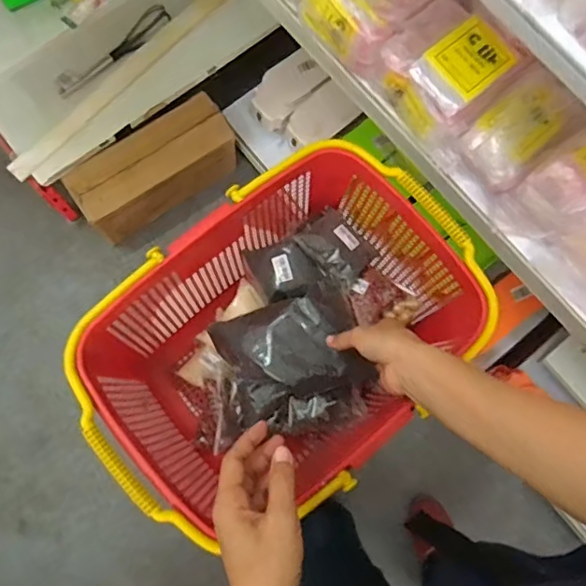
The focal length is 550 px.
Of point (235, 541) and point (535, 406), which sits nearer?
point (235, 541)

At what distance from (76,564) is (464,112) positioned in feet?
4.326

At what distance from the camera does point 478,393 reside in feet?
1.495

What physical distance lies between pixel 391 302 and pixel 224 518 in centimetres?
37.9

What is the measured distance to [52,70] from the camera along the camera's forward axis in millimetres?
1279

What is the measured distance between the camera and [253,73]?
4.373ft

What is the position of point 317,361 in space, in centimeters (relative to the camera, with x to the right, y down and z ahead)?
(2.8, 7.9, 63.3)

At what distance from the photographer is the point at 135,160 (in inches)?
51.24

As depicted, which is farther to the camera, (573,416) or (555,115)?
(555,115)

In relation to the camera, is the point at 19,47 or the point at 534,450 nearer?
the point at 534,450

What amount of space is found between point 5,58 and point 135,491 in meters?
1.020

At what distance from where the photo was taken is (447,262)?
1.990 feet

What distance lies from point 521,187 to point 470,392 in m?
0.448

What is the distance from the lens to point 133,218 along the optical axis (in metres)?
1.360

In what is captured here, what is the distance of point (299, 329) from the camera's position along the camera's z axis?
638 millimetres

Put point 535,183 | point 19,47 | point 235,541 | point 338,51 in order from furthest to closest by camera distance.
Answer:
point 19,47 > point 338,51 > point 535,183 > point 235,541

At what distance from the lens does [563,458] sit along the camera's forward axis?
0.403m

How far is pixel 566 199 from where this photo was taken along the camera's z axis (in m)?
0.724

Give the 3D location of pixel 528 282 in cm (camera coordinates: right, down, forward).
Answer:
(37.4, -1.6, 87.2)

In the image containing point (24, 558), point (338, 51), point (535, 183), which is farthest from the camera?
point (24, 558)

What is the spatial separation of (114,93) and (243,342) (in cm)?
91.2

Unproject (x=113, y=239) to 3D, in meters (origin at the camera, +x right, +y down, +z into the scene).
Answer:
(-0.454, -0.134, 1.387)

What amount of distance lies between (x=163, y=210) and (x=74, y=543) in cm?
86.0
